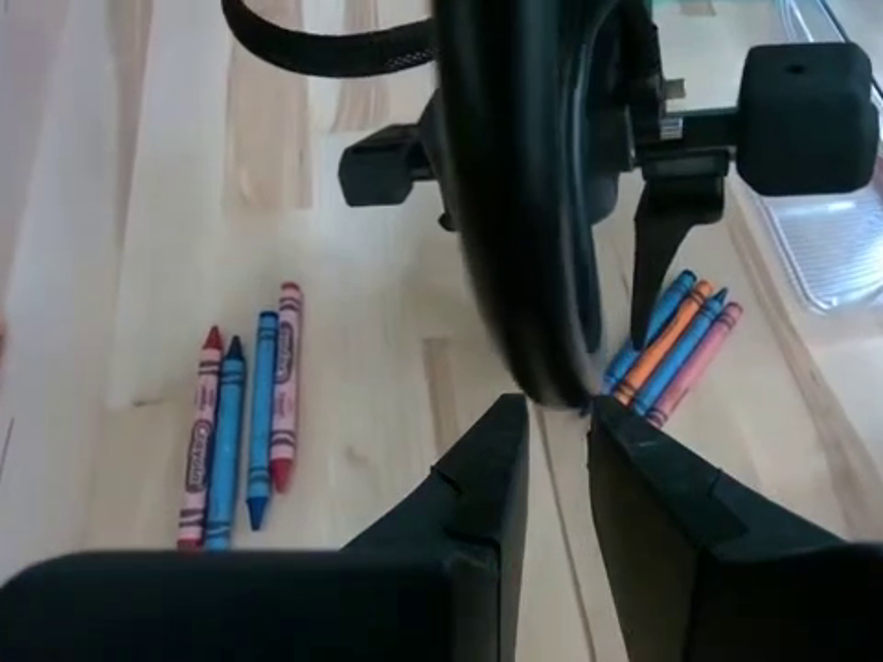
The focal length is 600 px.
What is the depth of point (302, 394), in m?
0.253
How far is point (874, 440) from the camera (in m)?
0.263
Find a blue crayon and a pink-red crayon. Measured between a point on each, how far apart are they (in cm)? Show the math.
Blue crayon: pixel (267, 320), depth ≈ 26.0 cm
Pink-red crayon: pixel (692, 370), depth ≈ 26.5 cm
Offset across the image ≈ 18.7 cm
Depth offset = 26.5 − 26.0 = 0.5 cm
Total distance = √(offset across the image² + depth offset²) = √(18.7² + 0.5²) = 18.7 cm
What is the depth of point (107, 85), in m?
0.323
